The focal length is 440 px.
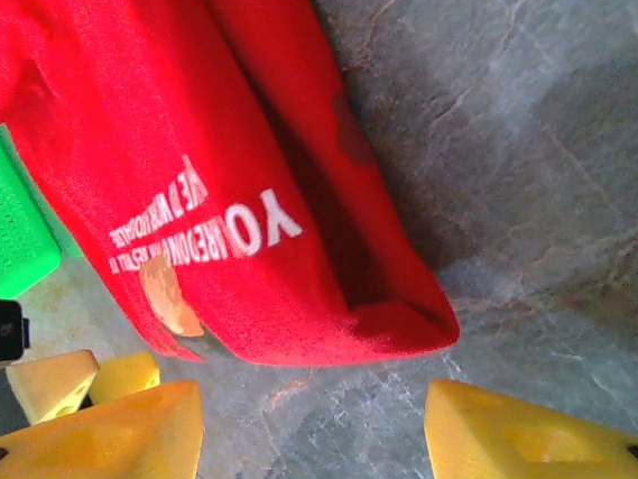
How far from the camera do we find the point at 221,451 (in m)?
0.374

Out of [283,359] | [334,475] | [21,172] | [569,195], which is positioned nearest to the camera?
[569,195]

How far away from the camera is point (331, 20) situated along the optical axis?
0.082m

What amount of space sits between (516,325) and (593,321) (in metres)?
0.014

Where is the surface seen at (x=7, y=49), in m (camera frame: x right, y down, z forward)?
(-0.118, -0.072, 0.161)

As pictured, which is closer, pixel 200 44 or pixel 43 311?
pixel 200 44

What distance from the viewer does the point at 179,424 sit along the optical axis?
0.079m

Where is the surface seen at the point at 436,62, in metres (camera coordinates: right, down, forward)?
(0.019, -0.029, 0.071)

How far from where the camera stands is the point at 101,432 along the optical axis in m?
0.070

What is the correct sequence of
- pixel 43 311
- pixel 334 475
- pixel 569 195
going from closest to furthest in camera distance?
pixel 569 195 → pixel 334 475 → pixel 43 311

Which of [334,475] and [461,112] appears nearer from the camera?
[461,112]

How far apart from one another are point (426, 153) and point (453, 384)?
45 mm

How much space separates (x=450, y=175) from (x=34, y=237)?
0.555 m

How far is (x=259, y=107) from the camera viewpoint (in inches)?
3.33

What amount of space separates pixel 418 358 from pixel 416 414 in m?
0.023

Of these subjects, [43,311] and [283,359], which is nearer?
[283,359]

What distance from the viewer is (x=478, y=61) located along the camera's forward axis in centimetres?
6.6

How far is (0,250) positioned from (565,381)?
556 mm

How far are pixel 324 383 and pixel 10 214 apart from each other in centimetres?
48.1

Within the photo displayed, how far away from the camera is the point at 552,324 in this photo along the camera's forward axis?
7.8 cm

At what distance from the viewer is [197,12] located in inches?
3.12

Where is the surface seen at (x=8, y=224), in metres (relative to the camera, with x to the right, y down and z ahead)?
(-0.347, -0.016, 0.479)

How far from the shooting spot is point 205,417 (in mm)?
356
